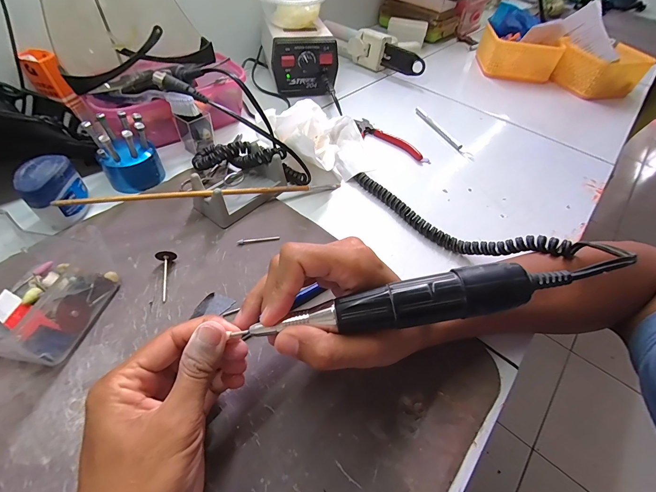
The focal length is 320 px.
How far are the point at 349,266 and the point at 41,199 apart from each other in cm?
30.1

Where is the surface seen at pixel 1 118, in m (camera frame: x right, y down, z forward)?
(-0.300, -0.116, 0.298)

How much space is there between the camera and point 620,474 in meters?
0.907

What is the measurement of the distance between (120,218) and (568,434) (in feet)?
4.327

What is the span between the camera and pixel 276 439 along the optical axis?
21.5 cm

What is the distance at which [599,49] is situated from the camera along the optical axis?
0.581 meters

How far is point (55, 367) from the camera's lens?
23.5 centimetres

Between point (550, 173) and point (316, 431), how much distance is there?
0.456 m

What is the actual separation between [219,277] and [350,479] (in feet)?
0.629

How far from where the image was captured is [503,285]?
16.7cm

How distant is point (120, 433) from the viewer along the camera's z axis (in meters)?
0.155

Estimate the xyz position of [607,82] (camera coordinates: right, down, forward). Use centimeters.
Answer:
(51.1, -29.8, 58.9)

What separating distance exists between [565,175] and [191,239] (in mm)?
501

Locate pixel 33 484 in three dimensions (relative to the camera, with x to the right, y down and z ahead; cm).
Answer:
(-17.9, 14.5, 19.2)

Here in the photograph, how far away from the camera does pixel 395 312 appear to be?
172mm

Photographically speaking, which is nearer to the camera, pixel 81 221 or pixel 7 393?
pixel 7 393

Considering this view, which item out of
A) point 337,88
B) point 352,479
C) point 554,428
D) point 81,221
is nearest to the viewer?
point 352,479

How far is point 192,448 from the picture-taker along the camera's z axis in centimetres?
16.0

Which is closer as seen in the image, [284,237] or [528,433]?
[284,237]

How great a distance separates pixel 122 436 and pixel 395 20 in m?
0.840

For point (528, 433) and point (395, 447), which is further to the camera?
point (528, 433)

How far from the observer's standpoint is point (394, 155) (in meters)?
0.457

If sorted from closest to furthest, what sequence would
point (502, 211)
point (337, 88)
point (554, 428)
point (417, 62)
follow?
point (502, 211) < point (417, 62) < point (337, 88) < point (554, 428)
